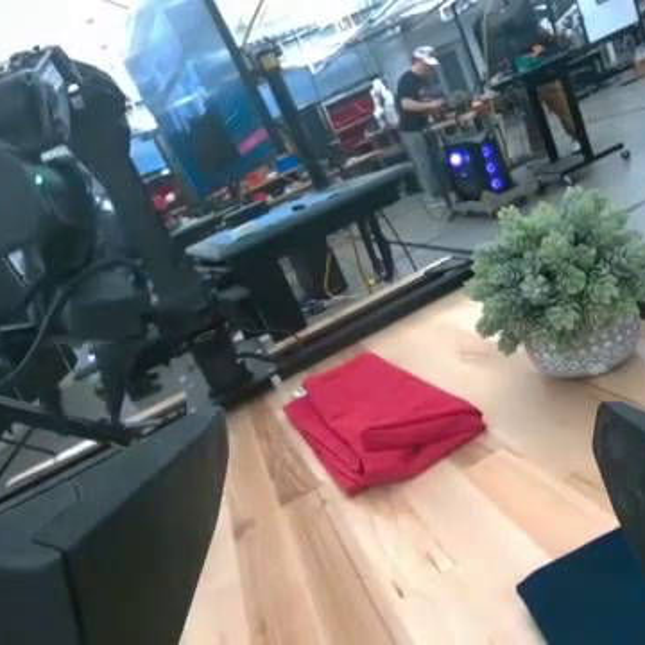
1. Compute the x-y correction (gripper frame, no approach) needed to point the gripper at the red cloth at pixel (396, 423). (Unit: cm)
2.2 cm right and 18.4 cm down
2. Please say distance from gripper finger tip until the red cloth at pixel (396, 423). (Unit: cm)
36.7 cm
